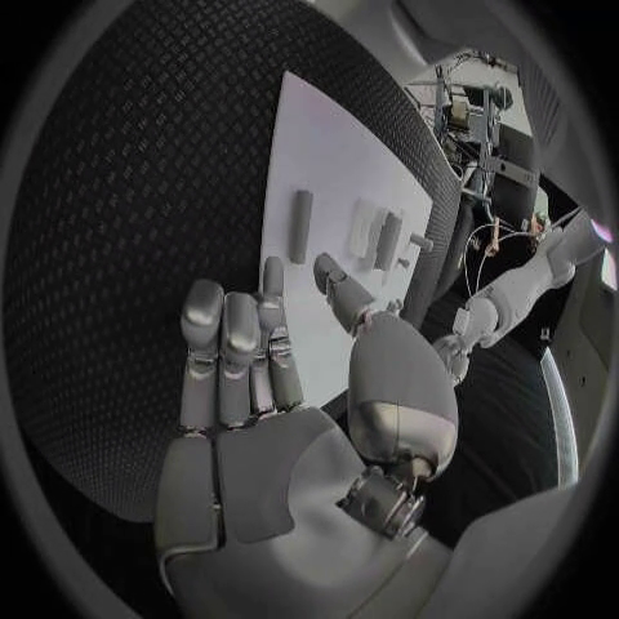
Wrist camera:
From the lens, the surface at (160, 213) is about 8.6 centimeters away.
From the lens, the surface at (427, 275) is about 47.1 centimeters away.
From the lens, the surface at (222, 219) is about 11.4 centimeters away.
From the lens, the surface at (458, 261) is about 114.0 centimeters away.
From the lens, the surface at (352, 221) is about 18.4 centimeters away.
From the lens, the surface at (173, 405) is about 14.3 centimeters away.
